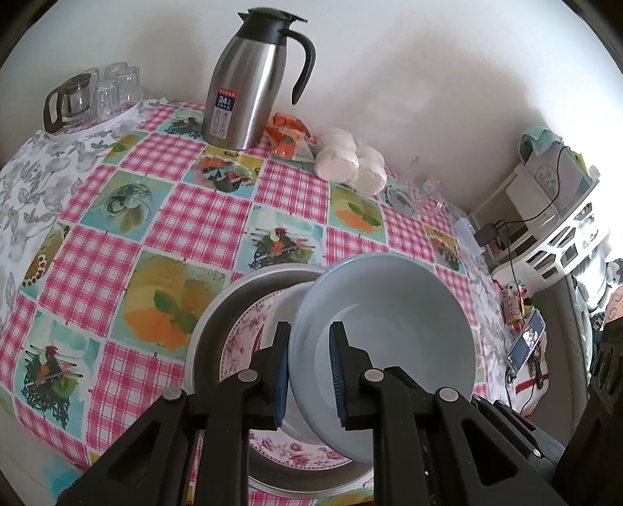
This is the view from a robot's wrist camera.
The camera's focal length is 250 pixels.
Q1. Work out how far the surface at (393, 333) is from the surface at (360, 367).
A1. 75 mm

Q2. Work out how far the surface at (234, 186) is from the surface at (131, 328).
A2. 257 mm

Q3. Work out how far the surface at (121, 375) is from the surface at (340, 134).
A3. 525 mm

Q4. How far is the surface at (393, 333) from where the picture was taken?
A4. 149 mm

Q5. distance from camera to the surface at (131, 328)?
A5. 199 mm

